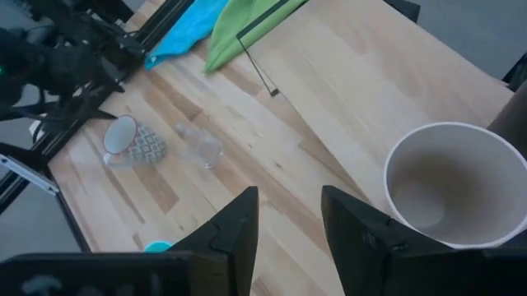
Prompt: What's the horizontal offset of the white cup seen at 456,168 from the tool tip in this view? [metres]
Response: Right by 0.147 metres

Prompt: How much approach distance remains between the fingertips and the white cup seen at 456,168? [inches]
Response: ~4.1 inches

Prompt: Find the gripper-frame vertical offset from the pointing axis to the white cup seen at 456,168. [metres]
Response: Down by 0.036 metres

